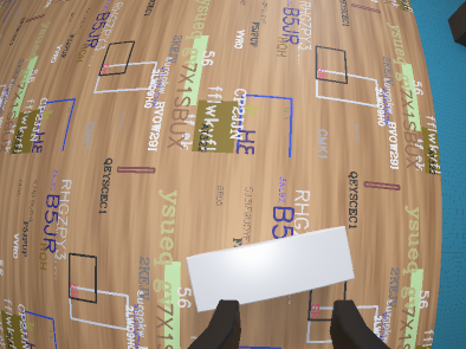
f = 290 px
Getting the TCP in line with point (270, 342) takes 0.9 cm left and 8.5 cm down.
To point right at point (261, 116), I need to shift 1.7 cm left and 9.0 cm up.
Expressed in the hand's own frame, the displacement to point (31, 303) is 24.5 cm left, 6.1 cm down and 5.6 cm forward.
